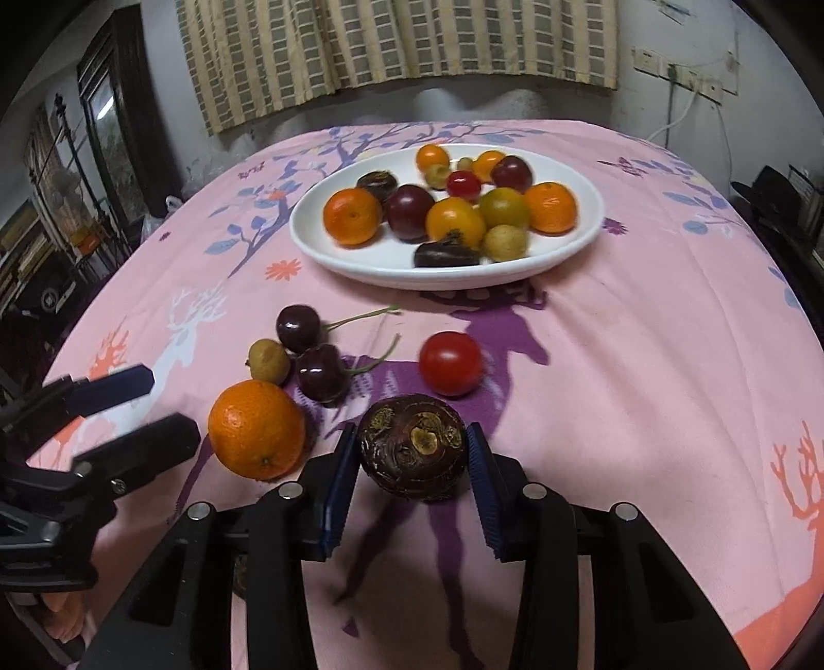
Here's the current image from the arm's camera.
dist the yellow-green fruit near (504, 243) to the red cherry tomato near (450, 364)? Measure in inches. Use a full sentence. The yellow-green fruit near (504, 243) and the red cherry tomato near (450, 364) are 3.5 inches apart.
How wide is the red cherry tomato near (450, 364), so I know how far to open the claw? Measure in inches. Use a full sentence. From the image, the width of the red cherry tomato near (450, 364) is estimated at 1.1 inches.
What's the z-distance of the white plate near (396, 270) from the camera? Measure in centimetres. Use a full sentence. The estimated depth of the white plate near (396, 270) from the camera is 15.9 centimetres.
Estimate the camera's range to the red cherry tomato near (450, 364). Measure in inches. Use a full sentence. The red cherry tomato near (450, 364) is at a depth of 5.5 inches.
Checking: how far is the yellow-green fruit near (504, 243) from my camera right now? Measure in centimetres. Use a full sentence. The distance from the camera to the yellow-green fruit near (504, 243) is 17.8 centimetres.
